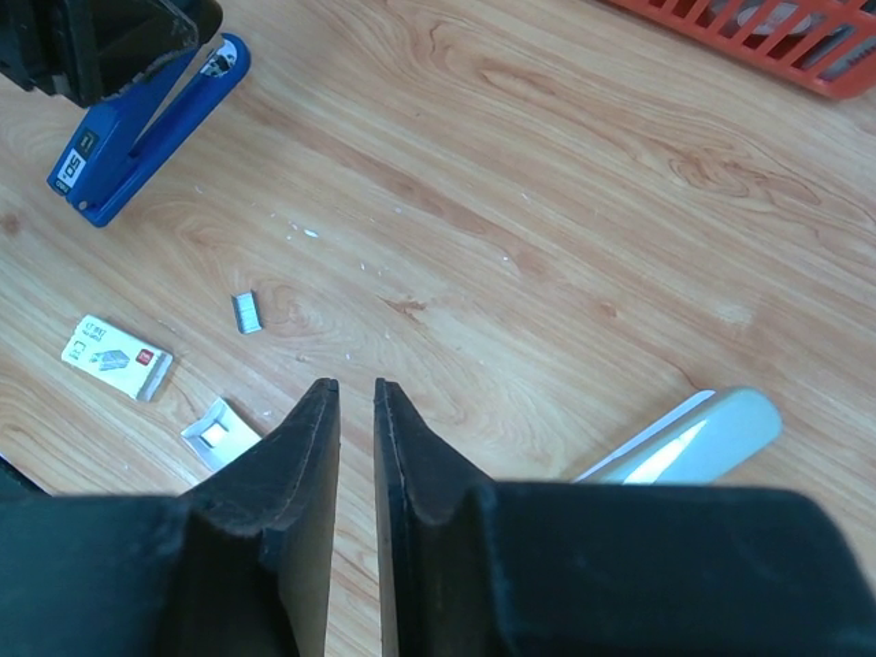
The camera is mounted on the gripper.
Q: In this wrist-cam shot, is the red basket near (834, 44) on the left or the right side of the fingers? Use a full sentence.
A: Compared with the jaws, the red basket near (834, 44) is off to the right.
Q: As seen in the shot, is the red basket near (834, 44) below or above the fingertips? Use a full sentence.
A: In the shot, the red basket near (834, 44) is above the fingertips.
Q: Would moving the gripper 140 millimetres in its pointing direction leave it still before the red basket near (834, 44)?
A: Yes
